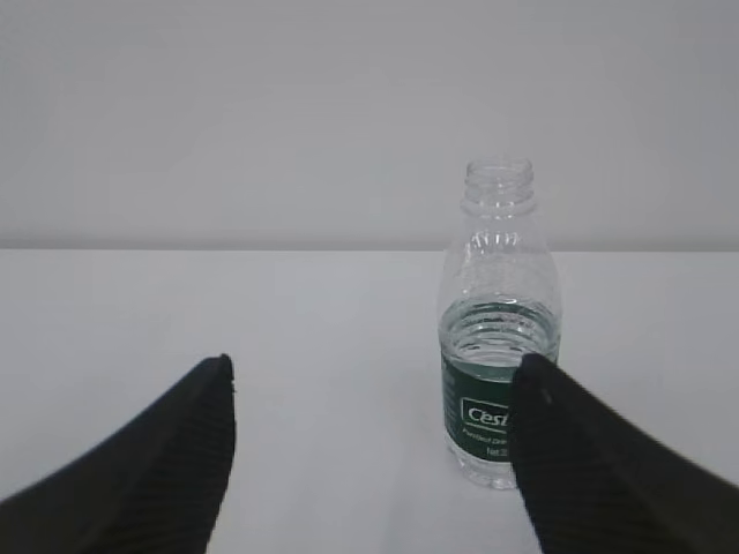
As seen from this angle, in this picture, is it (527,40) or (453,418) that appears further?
(527,40)

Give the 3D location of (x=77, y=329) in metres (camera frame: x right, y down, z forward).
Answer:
(-0.253, 0.063, 0.491)

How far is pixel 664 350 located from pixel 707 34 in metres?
0.24

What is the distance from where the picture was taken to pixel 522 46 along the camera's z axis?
1.481ft

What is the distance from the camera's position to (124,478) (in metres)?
0.07

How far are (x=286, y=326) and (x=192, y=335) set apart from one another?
7.9 centimetres

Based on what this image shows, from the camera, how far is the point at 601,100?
465 mm

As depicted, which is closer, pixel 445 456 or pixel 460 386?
pixel 460 386

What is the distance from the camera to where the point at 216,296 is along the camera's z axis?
518 mm

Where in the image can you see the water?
(499, 335)

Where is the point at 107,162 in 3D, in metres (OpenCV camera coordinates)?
(-0.266, -0.095, 0.574)

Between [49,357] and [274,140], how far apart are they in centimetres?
26.4

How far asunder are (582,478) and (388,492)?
253 mm

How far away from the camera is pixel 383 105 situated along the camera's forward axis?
49.6 cm

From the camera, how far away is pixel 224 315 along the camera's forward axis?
19.24 inches

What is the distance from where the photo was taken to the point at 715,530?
2.39 inches

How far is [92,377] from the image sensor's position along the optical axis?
17.03 inches

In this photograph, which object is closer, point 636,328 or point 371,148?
point 636,328
